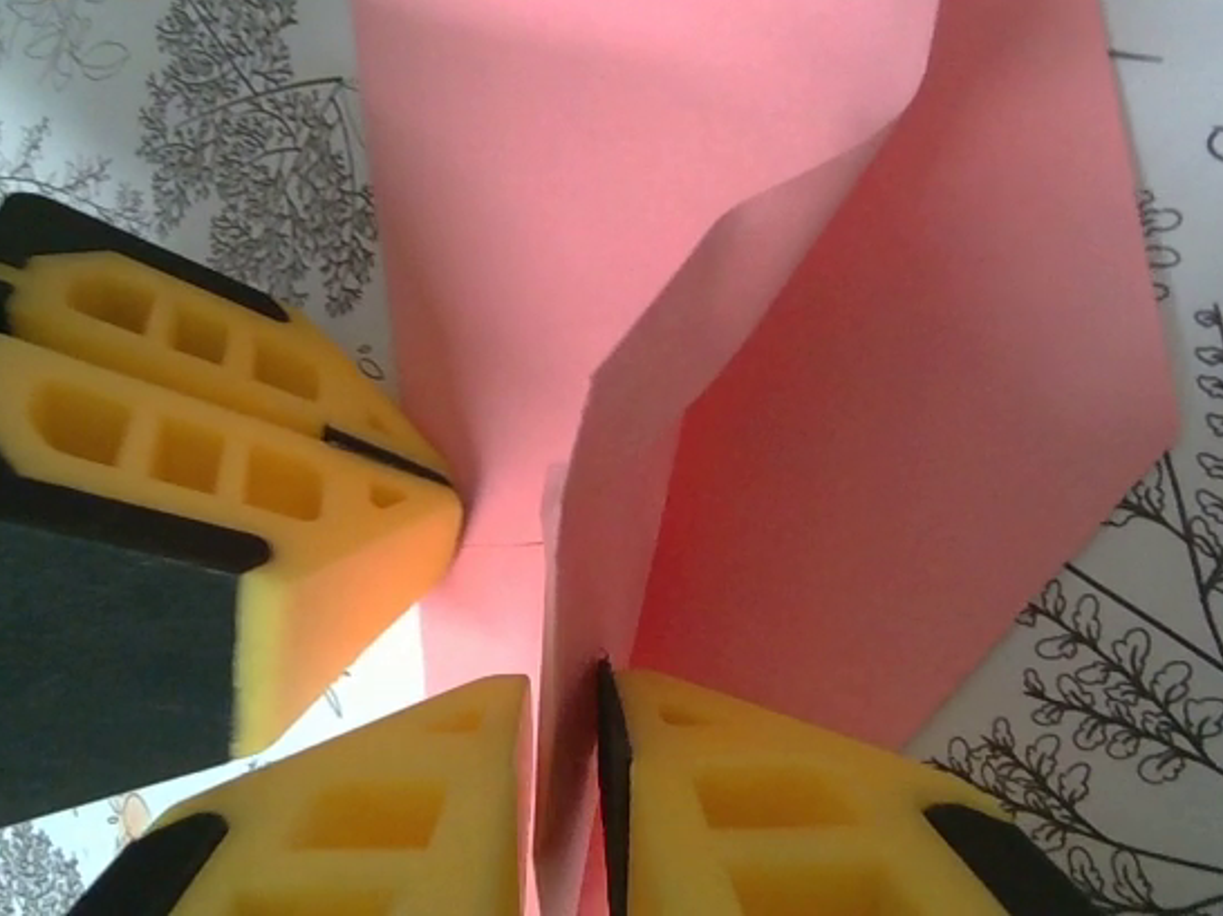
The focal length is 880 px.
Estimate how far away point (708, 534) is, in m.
0.10
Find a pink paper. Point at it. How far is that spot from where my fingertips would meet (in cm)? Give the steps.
Where the fingertips would meet: at (571, 711), depth ≈ 9.3 cm
Pink paper: at (646, 54), depth ≈ 11.2 cm
Ahead = object depth - fingertip depth = 11.2 - 9.3 = 1.9 cm
Right of the fingertips ≈ 1.0 cm
Down from the fingertips ≈ -7.7 cm
Total distance = √(ahead² + right² + down²) = √(1.9² + 1.0² + (-7.7)²) = 8.0 cm
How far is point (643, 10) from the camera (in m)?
0.11
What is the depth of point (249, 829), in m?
0.06
